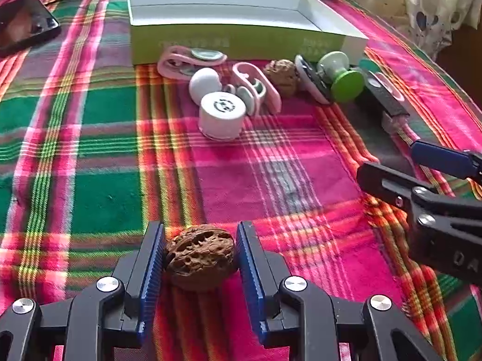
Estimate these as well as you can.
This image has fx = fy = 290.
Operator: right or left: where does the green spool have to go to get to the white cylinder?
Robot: left
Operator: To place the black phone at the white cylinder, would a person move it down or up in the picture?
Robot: down
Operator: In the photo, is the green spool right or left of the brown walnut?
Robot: right
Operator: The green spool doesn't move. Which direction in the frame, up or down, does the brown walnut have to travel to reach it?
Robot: up
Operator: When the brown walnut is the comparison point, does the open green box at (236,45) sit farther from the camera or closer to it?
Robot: farther
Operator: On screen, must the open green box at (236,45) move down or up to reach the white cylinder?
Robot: down
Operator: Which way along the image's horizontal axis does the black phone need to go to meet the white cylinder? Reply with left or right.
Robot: right
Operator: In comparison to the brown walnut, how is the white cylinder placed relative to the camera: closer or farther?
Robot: farther
